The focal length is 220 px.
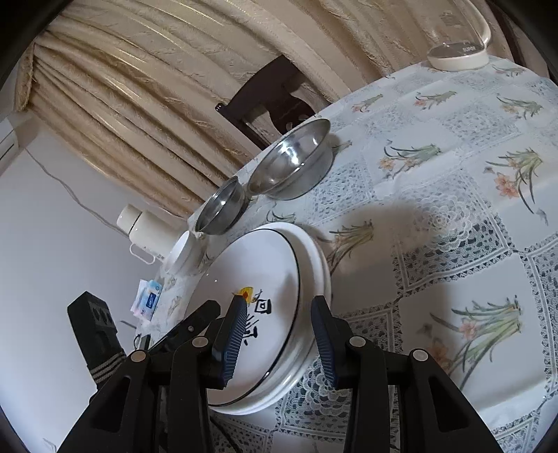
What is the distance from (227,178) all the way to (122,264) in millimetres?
787

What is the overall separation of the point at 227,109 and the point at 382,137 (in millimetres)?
682

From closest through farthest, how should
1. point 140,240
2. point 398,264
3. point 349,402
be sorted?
point 349,402 → point 398,264 → point 140,240

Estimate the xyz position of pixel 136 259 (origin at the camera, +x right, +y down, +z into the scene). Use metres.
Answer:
(-0.855, 0.080, 1.061)

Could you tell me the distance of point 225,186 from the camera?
46.6cm

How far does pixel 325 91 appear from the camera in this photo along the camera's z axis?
515mm

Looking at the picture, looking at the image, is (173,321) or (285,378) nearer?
(285,378)

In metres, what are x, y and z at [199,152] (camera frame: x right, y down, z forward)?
(-0.344, -0.391, 0.800)

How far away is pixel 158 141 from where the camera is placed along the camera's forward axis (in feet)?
2.53

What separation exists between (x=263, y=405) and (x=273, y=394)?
0.044 feet

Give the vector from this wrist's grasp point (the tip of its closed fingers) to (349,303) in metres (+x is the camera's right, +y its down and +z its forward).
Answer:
(0.053, 0.010, 0.033)

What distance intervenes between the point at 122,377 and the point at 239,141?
914mm

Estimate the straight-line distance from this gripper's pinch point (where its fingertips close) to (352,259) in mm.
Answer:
86

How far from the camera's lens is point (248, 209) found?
41.8 centimetres

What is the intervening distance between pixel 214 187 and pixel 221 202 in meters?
0.56

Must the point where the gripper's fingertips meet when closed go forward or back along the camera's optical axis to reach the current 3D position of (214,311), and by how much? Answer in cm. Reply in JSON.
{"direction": "forward", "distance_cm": 6.7}

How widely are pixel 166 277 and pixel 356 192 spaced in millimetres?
620

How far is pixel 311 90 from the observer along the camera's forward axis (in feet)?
2.04

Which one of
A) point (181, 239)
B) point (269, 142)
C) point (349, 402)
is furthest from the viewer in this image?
point (269, 142)

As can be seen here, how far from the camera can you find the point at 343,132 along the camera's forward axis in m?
0.33

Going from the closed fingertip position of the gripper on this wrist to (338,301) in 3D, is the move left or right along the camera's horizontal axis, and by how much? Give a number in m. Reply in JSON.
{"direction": "right", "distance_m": 0.047}

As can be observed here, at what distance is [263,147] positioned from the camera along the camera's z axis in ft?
2.64

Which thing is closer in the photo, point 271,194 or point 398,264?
point 398,264

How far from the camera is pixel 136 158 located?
816mm

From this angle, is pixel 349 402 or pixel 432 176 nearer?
pixel 349 402

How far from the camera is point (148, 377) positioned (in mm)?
58

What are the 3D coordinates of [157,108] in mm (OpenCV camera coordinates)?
(-496, -549, 625)
